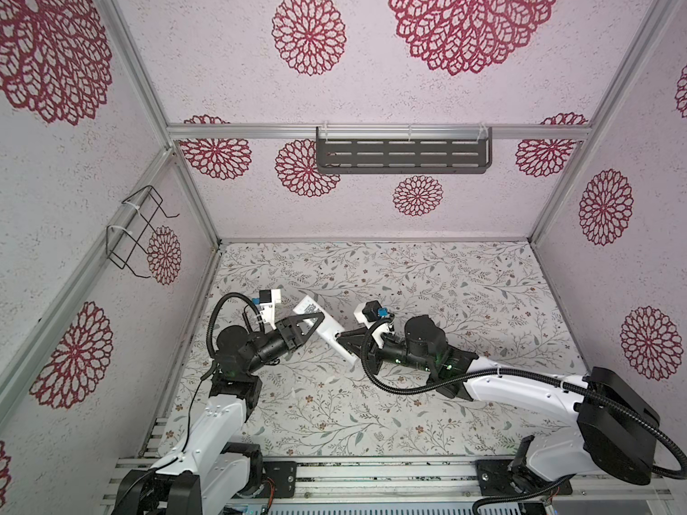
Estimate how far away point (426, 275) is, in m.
1.14
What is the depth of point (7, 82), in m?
0.54
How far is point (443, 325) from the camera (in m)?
1.01
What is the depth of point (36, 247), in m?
0.58
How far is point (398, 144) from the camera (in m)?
0.99
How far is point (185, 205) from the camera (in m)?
1.10
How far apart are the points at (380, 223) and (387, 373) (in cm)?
55.5
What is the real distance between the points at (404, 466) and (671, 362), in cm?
63.4
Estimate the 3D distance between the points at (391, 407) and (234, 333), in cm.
45.3
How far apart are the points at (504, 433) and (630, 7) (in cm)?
101.6
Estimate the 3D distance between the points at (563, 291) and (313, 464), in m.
0.94
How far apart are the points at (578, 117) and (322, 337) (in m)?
0.92
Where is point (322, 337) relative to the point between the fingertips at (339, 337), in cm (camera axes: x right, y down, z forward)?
-3.9, 0.0, 0.7
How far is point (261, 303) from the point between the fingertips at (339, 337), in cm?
18.2
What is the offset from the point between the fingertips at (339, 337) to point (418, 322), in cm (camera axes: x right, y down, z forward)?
14.9, -5.2, -12.4
